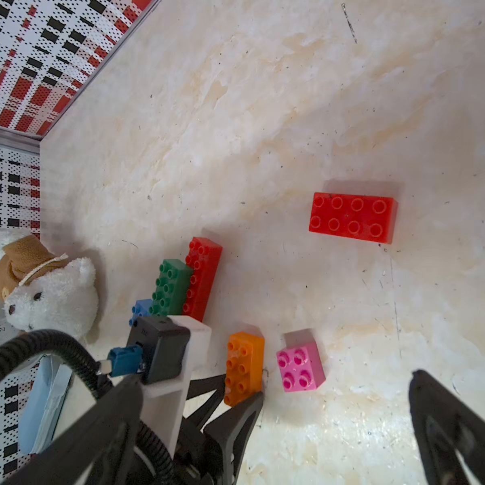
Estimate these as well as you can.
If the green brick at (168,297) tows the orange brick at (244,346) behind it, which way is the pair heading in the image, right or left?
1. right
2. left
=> 2
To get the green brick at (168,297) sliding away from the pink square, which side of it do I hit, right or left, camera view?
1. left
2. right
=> 2
